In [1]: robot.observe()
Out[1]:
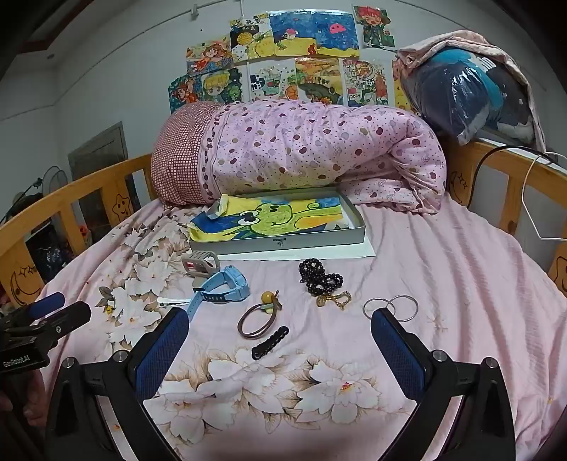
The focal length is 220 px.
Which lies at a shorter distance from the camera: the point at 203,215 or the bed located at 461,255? The closer one is the bed located at 461,255.
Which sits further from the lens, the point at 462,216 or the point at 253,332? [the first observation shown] Looks like the point at 462,216.
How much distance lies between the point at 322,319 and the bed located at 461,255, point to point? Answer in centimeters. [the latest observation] Just about 26.9 cm.
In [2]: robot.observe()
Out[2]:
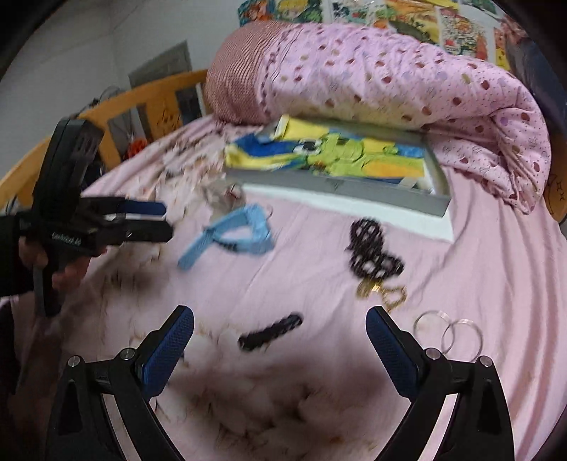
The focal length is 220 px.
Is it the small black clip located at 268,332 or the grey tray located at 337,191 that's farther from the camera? I'd go with the grey tray.
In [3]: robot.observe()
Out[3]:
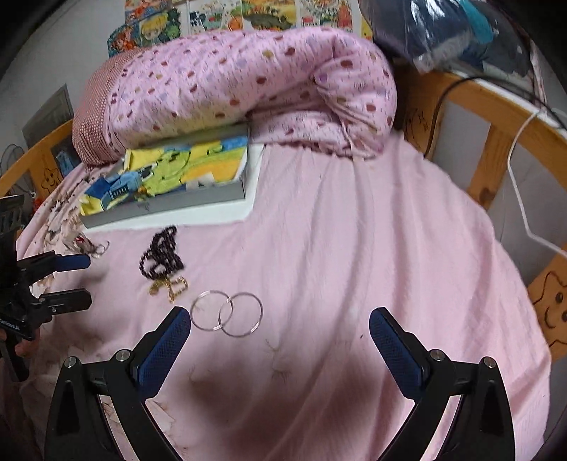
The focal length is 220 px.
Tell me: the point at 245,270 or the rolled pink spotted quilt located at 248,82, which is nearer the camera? Pretty sure it's the point at 245,270.
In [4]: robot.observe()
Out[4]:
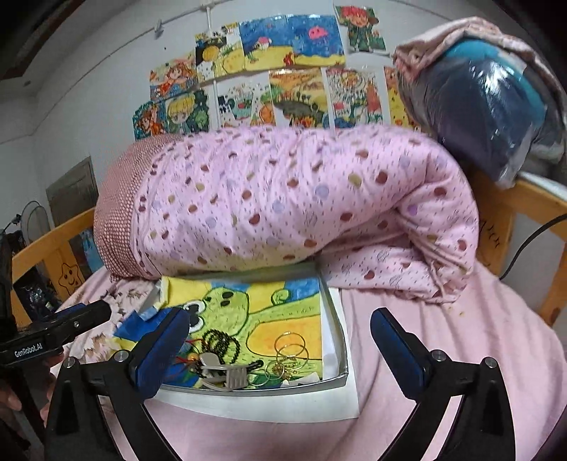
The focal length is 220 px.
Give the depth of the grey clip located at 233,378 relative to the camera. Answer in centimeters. Maybe 21.3 cm.
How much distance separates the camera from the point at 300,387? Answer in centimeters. Maybe 20.6 cm.
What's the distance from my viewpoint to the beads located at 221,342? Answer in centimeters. Approximately 30.8 cm.
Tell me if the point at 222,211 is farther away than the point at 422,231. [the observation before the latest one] Yes
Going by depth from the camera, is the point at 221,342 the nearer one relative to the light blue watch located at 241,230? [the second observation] Yes
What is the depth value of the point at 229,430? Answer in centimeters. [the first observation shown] 14.4 cm.
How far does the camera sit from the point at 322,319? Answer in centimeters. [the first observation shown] 25.6 cm.
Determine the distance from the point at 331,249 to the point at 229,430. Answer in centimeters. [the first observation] roughly 33.1 cm
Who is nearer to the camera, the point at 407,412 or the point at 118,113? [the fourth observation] The nearer one is the point at 407,412.
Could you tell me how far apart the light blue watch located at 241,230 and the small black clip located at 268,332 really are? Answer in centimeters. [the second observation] About 13.1 cm apart.
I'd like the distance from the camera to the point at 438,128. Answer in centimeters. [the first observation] 42.1 cm.
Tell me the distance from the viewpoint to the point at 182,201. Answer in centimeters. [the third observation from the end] Roughly 32.2 cm.
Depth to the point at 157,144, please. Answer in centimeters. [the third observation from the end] Looks like 46.0 cm.
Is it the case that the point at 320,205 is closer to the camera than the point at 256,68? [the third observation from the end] Yes
